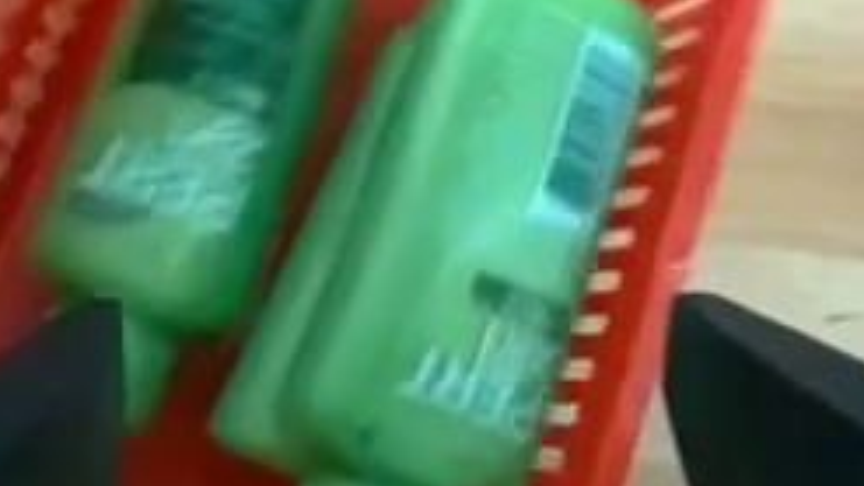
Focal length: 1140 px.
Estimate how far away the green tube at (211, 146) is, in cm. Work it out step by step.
Actual size ≈ 3.5 cm
Opposite edges: (91, 101), (288, 175)
Size in pixels = √((288 − 91)² + (175 − 101)²) = 210 px
Distance = focal length × actual size ÷ size in pixels = 1140 × 3.5 ÷ 210 = 19.0 cm
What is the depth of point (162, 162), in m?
0.19
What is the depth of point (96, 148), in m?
0.19
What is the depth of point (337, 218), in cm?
18.5
